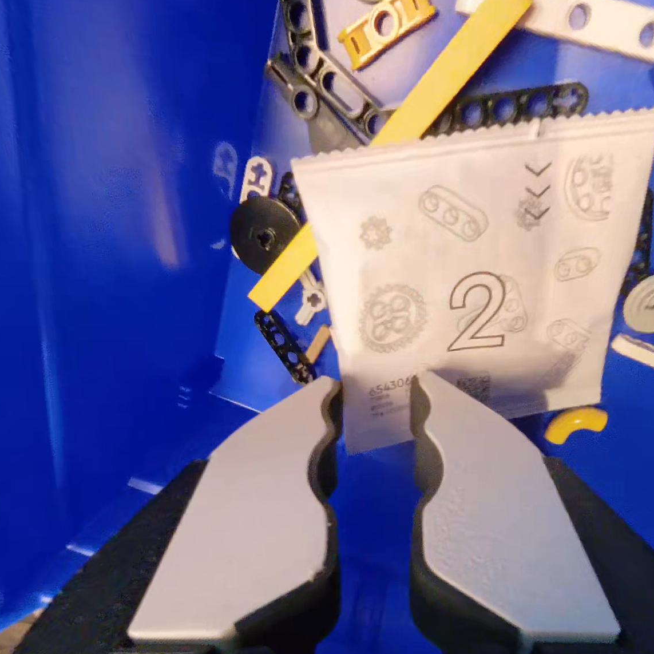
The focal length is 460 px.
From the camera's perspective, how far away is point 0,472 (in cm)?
10.2

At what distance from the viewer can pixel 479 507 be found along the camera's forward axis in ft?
0.246

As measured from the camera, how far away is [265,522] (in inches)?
3.00

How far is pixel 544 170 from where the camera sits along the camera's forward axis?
11.1 centimetres

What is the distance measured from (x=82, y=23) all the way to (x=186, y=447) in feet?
0.400

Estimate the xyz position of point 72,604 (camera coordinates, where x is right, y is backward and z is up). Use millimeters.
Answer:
(-37, -64, -41)

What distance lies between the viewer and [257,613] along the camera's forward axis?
6.0cm

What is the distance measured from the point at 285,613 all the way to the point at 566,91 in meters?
0.130

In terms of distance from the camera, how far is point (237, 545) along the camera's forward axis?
7.2cm

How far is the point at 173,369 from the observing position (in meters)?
0.157

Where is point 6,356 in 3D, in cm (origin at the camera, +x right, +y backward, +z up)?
(-5.9, -9.4, -0.7)

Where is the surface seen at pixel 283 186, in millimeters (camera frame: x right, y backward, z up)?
(-12, -150, 39)

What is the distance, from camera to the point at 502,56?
12.4 centimetres

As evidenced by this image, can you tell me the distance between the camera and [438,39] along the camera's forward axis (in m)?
0.129
